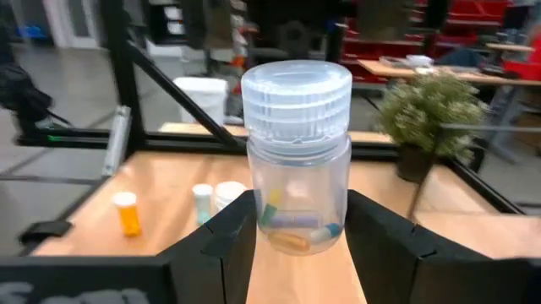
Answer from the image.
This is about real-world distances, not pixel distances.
The direct distance between point (385, 238) and point (509, 161) works out to 320.6 cm.
Between point (320, 207) and point (403, 111), the one lying at greater depth is point (403, 111).
In the comparison between point (457, 290) and point (460, 216), the closer to the camera is point (457, 290).
In this image, the depth of point (385, 238) is roughly 7.1 cm.
The 3D distance between point (320, 207) and point (403, 111) comes to 45.4 cm.
Point (509, 161) has a depth from the camera of 246.1 cm.
The z-distance from the camera to point (343, 121) is 8.2 cm.
